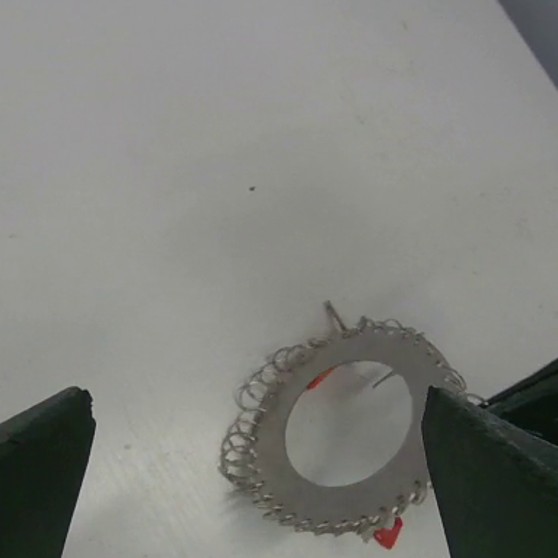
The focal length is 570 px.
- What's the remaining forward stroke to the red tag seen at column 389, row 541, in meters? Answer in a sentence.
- To be level with the red tag seen at column 389, row 541, the gripper must still advance 0.060 meters.
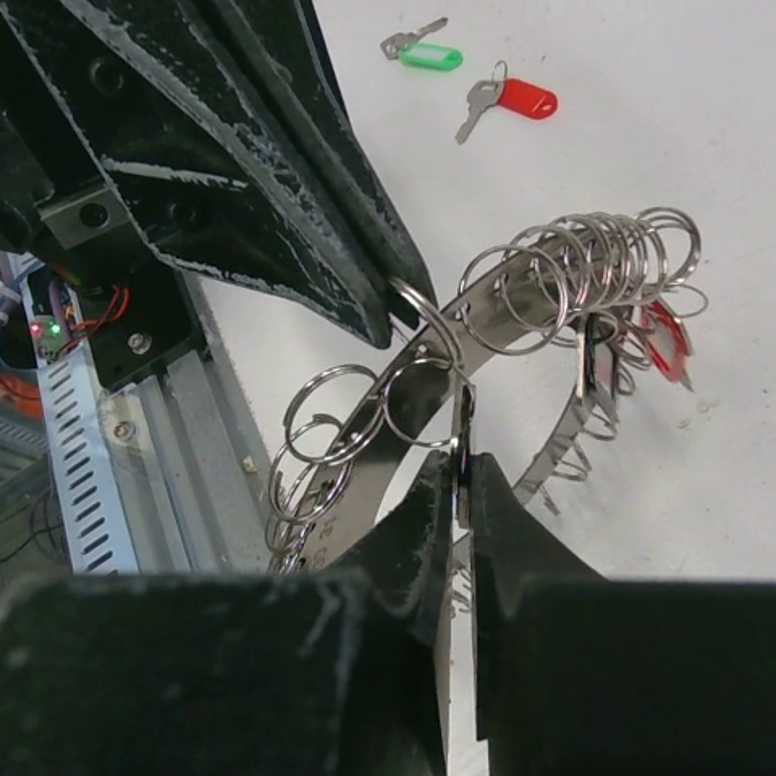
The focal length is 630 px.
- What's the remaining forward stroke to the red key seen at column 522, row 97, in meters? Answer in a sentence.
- To be level with the red key seen at column 522, row 97, the gripper must still advance 0.323 meters.
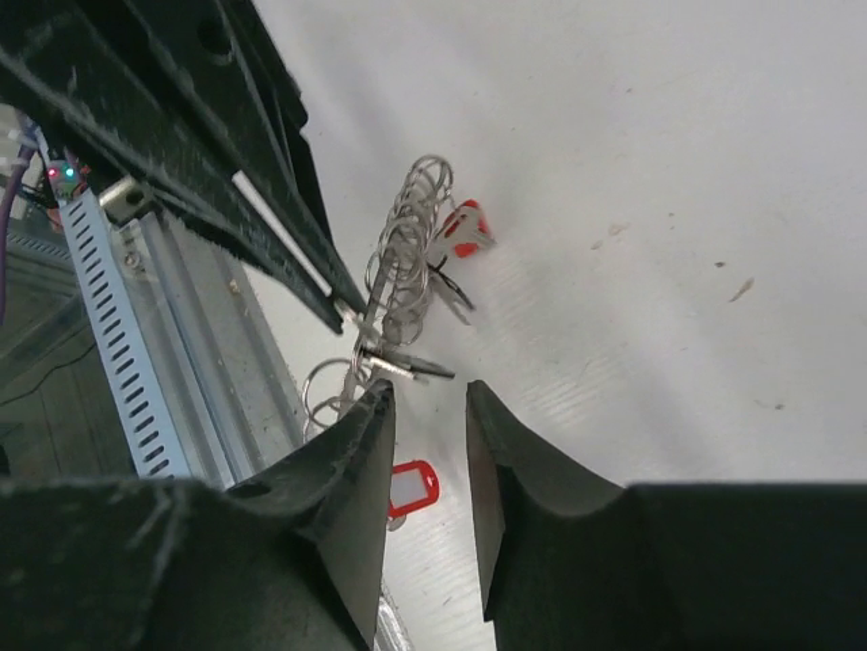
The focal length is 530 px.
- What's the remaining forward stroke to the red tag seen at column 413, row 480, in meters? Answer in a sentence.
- To be level with the red tag seen at column 413, row 480, the gripper must still advance 0.033 meters.
